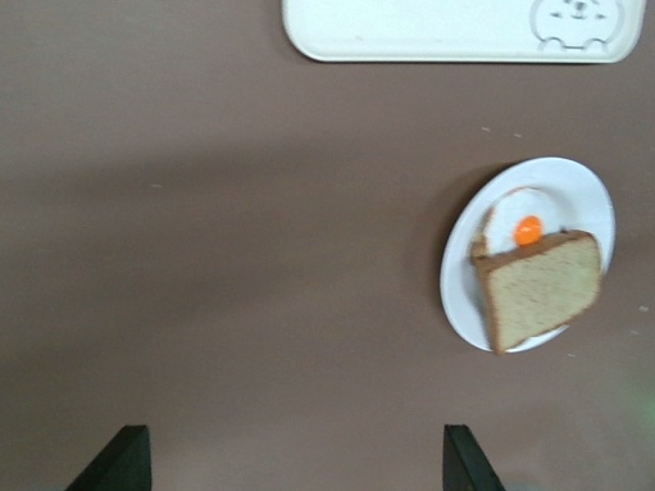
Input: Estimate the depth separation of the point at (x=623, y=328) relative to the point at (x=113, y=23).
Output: 0.299 meters
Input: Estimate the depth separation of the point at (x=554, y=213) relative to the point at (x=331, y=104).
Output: 0.088 meters
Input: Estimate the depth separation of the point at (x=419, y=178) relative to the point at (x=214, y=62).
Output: 0.094 meters
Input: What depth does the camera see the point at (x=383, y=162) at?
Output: 0.471 meters
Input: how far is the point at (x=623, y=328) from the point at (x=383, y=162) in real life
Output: 0.440 meters
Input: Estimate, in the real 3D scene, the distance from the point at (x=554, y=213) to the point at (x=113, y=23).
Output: 0.449 meters
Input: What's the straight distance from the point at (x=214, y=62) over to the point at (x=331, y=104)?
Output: 0.105 meters
